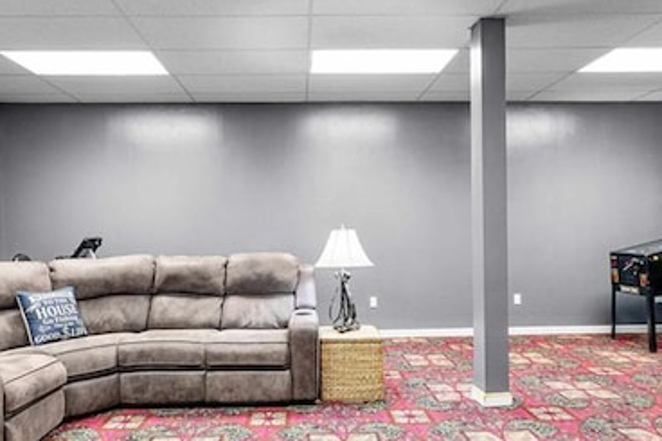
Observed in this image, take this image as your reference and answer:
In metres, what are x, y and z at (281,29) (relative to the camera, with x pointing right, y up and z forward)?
(-0.35, 1.33, 3.84)

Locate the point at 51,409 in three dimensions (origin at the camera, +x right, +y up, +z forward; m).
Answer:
(-1.68, -1.13, 3.18)

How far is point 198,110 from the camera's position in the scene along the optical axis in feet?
19.7

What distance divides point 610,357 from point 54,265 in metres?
4.96

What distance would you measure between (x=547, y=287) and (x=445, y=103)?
238 centimetres

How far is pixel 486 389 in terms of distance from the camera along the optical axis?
12.4 feet

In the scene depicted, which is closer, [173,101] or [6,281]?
[6,281]

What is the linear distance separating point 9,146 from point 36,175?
1.37ft

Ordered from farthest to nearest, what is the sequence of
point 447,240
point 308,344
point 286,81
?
point 447,240 → point 286,81 → point 308,344

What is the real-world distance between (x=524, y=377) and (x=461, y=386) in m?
0.62

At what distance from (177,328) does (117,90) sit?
2610mm

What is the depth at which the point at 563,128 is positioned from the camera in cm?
637

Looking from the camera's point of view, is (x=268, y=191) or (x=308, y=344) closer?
(x=308, y=344)

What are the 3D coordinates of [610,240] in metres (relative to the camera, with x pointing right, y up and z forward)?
(3.19, -0.23, 6.34)

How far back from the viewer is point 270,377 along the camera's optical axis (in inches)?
148

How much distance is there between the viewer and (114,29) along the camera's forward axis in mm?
3766

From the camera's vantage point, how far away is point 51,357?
3380 millimetres

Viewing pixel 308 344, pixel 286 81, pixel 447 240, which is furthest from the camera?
pixel 447 240

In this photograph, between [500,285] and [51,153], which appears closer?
[500,285]

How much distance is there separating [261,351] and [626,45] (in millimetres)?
3654

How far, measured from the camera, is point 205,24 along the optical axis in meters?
3.70

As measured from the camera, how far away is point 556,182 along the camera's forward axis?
6349 millimetres

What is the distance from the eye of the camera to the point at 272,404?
12.5 feet
